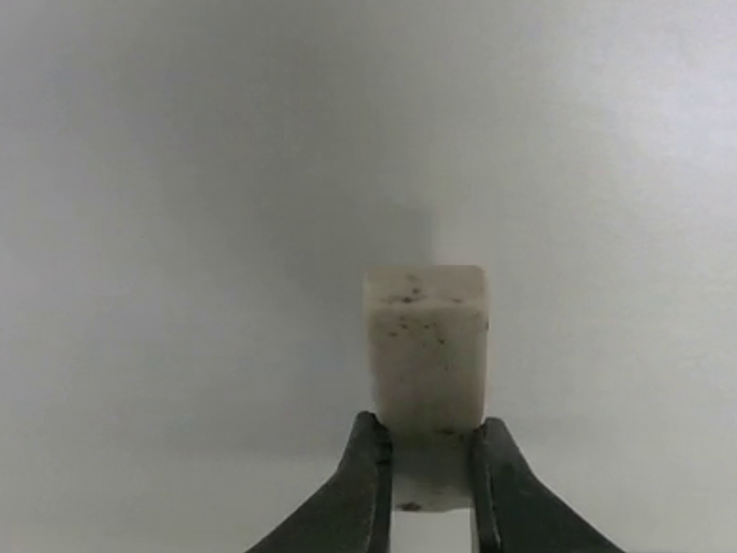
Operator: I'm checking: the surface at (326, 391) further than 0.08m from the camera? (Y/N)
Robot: Y
